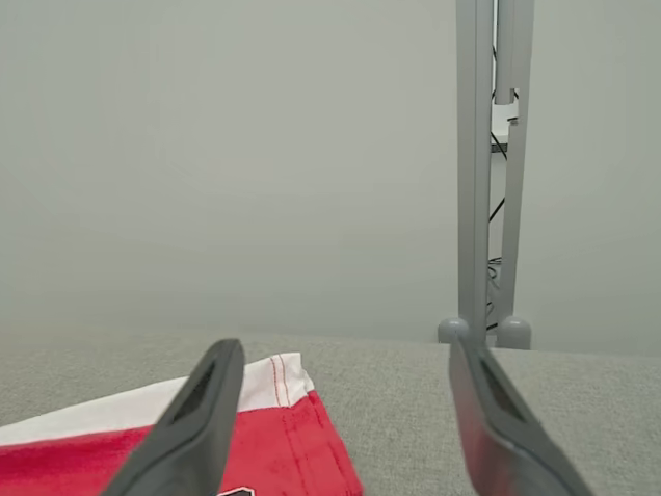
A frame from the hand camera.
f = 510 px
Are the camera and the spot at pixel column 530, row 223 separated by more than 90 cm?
no

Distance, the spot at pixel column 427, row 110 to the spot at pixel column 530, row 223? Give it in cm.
17.0 cm

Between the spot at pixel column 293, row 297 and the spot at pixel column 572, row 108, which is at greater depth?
the spot at pixel column 293, row 297

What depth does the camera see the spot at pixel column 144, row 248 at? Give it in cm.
73.7 cm

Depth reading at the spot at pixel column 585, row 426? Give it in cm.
24.8 cm

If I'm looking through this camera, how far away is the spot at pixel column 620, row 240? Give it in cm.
55.4 cm

